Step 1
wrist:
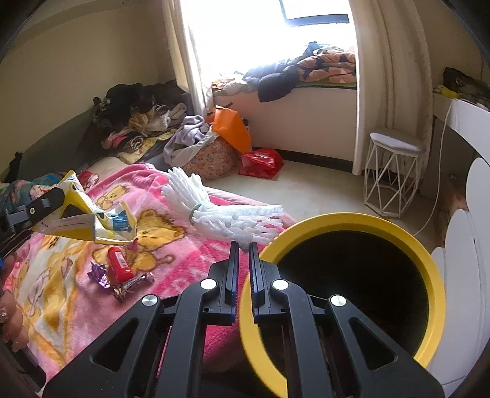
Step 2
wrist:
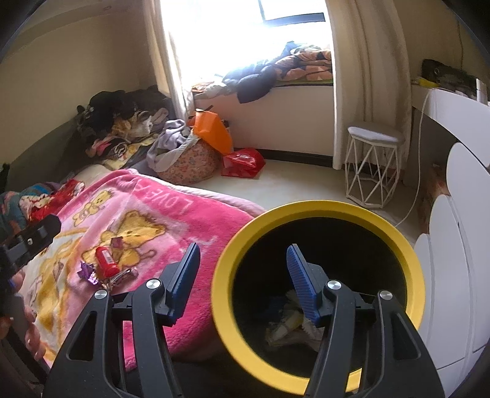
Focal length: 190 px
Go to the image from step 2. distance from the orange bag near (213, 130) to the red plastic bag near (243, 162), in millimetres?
Around 366 mm
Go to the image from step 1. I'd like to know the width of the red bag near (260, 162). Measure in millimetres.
Around 356 mm
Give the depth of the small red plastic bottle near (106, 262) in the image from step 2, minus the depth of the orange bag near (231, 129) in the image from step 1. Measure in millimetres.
-1162 mm
